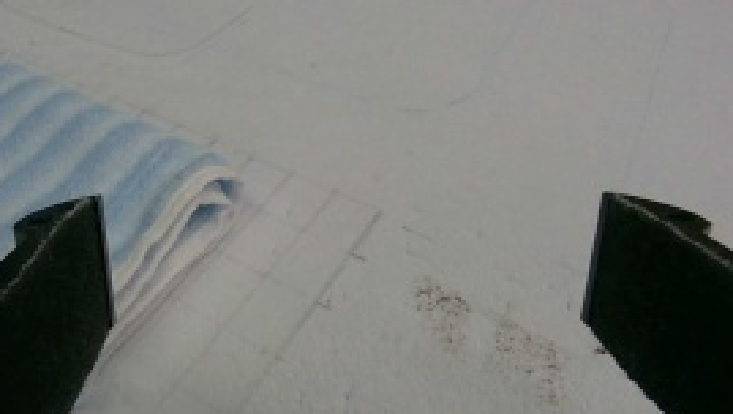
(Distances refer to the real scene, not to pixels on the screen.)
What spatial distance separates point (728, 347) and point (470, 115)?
0.20 meters

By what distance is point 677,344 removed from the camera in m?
0.08

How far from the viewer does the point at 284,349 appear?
180 millimetres

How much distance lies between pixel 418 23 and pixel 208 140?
0.473 ft

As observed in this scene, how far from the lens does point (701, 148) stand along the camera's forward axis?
267 millimetres

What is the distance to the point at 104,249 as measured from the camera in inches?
3.91

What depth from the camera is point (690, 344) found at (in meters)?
0.08

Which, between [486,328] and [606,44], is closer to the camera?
[486,328]

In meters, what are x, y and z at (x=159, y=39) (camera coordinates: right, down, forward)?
(-0.109, -0.088, 0.299)

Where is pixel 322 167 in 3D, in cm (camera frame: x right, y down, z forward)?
(-1.8, -1.6, 24.0)

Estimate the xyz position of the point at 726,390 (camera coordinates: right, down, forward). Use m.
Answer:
(0.042, 0.022, 0.077)

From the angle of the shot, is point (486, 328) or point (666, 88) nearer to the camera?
point (486, 328)

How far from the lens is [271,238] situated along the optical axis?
0.692ft

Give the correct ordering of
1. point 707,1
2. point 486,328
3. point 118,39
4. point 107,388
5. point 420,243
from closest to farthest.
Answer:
point 107,388, point 486,328, point 420,243, point 118,39, point 707,1

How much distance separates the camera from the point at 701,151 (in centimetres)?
26.6

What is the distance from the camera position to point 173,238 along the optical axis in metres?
0.20

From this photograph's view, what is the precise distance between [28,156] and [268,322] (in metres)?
0.13

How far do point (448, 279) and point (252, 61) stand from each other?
0.15m

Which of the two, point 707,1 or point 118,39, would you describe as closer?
point 118,39

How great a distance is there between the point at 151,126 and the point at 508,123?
15.3cm

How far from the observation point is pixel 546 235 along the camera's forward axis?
0.22 metres

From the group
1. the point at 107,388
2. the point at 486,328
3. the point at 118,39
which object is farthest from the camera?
the point at 118,39

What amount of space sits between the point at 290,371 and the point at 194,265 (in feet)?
0.17
